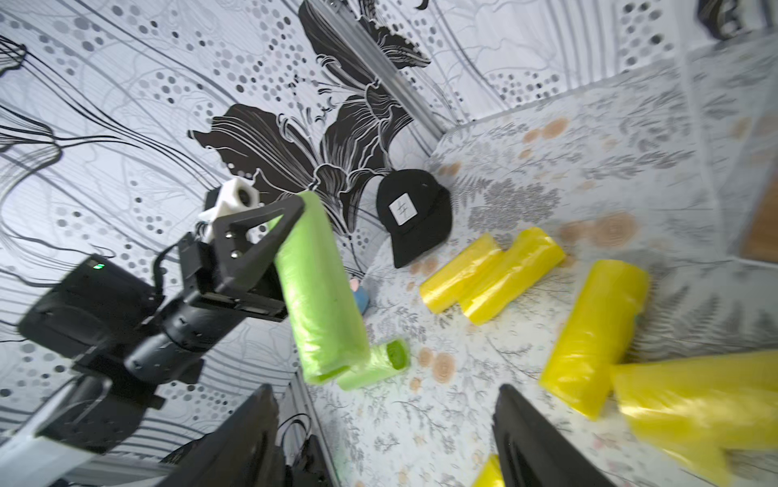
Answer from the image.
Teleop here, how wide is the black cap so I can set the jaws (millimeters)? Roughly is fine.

158 mm, roughly.

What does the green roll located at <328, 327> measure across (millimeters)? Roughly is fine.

Best guess: 48 mm.

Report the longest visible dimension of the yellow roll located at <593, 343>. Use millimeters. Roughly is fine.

It's 129 mm long.

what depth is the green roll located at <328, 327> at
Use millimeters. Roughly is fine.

Estimated at 190 mm.

